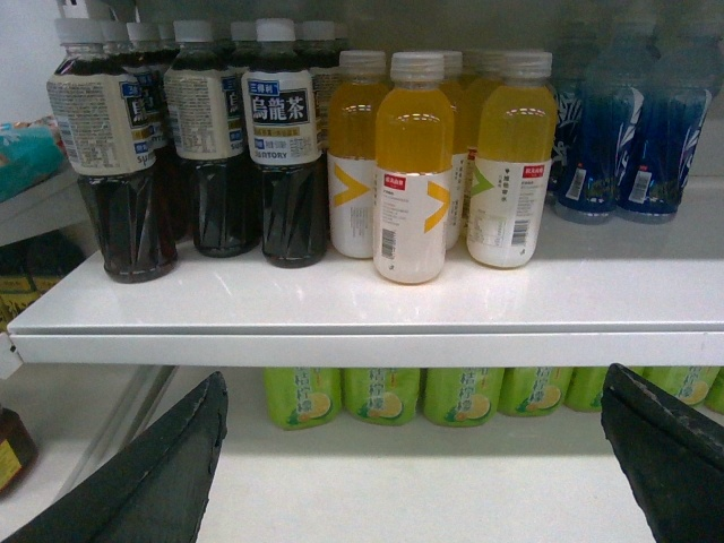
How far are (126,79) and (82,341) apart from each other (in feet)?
0.684

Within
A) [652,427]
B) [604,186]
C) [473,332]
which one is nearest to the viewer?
[652,427]

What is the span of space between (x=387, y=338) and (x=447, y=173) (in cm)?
14.2

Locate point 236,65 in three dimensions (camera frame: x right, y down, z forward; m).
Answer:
(-0.116, -0.187, 0.388)

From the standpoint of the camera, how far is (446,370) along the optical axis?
547 millimetres

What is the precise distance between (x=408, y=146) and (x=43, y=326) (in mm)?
322

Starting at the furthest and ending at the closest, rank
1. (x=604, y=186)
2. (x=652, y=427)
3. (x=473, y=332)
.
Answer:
(x=604, y=186)
(x=473, y=332)
(x=652, y=427)

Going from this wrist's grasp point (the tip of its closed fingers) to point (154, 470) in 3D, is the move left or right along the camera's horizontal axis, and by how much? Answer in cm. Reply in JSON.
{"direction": "left", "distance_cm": 4.3}

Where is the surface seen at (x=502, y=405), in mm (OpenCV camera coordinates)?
(176, 165, 604)

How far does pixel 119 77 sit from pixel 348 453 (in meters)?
0.463

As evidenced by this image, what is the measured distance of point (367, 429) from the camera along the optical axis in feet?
1.961

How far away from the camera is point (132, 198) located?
14.85 inches

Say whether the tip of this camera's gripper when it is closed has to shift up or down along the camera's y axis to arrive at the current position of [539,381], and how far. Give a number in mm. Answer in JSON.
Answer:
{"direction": "down", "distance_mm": 97}

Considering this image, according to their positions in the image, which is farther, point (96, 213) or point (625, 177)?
point (625, 177)

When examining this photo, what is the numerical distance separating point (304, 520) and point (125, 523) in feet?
1.581

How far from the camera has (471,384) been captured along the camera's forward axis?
0.560 metres

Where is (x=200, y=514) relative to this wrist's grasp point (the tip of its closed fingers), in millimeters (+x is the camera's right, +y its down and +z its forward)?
(-42, 22, -15)

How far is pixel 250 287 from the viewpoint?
406mm

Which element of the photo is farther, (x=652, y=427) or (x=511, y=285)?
(x=511, y=285)

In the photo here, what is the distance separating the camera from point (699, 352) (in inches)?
14.39

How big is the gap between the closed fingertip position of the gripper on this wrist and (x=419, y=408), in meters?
0.546

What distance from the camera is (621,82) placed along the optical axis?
48.9cm

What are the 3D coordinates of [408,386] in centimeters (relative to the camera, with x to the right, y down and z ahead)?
(4.7, 12.9, 56.1)

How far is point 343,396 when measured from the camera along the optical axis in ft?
1.973

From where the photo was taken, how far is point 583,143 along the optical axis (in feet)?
1.682

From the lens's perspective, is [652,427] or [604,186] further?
[604,186]

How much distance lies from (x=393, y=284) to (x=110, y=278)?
0.865 ft
